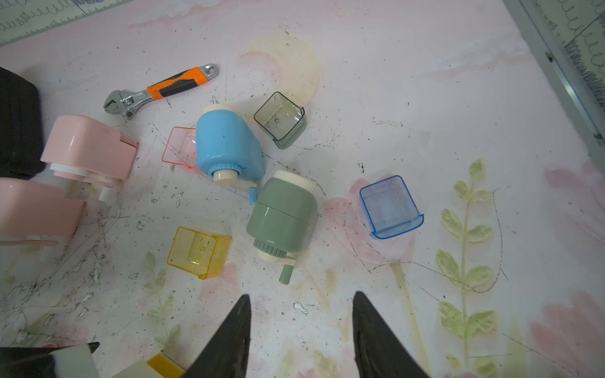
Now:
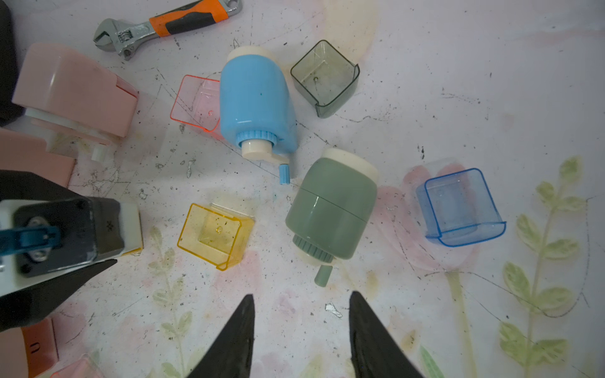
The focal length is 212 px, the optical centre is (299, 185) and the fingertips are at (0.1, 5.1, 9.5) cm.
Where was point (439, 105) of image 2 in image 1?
[371, 130]
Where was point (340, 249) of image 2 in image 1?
[289, 245]
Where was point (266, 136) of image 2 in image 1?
[231, 166]
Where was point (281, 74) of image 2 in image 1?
[242, 120]
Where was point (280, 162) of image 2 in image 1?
[248, 186]
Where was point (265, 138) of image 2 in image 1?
[230, 168]
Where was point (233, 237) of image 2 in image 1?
[211, 252]
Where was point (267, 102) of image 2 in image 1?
[228, 142]
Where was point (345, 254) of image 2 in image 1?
[294, 248]
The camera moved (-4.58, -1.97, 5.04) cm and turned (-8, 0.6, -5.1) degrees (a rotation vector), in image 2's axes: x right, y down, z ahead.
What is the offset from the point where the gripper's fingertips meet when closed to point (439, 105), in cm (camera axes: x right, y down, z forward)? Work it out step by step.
Match in image 1: (371, 130)
Lens distortion: small
With the camera's turn undone = (371, 130) rotated by (8, -0.6, 5.1) degrees = (378, 104)
Shift in x = 378 − 439 = -61 px
Pixels from centre = 378 − 299 = 79 px
Depth = (focal length × move right − pixels from centre × move ahead) ÷ shift = (212 × (-4.58) − 79 × 5.04) ÷ (-61) = (-970.96 − 398.16) ÷ (-61) = -1369.12 ÷ (-61) = 22.4 cm
Right of the camera ≈ 14.8 cm
Down from the camera ≈ -7.9 cm
From the fingertips = (right, down, depth) − fingertips = (14.8, -7.9, 22.4) − (0.1, 5.1, 9.5) = (14.7, -13.0, 12.9) cm
Between the fingers? no
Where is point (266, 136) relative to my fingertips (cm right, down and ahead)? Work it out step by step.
Match in image 1: (231, 166)
Lens distortion: small
With the camera's turn undone = (231, 166) rotated by (8, -0.6, 5.1) degrees = (230, 129)
Shift in x = 230 − 266 = -36 px
Pixels from centre = 230 − 299 = -69 px
Depth = (focal length × move right − pixels from centre × move ahead) ÷ shift = (212 × (-4.58) − (-69) × 5.04) ÷ (-36) = (-970.96 − (-347.76)) ÷ (-36) = -623.2 ÷ (-36) = 17.3 cm
Right of the camera ≈ -2.7 cm
Down from the camera ≈ -3.7 cm
From the fingertips = (right, down, depth) − fingertips = (-2.7, -3.7, 17.3) − (0.1, 5.1, 9.5) = (-2.8, -8.8, 7.8) cm
Between the fingers? no
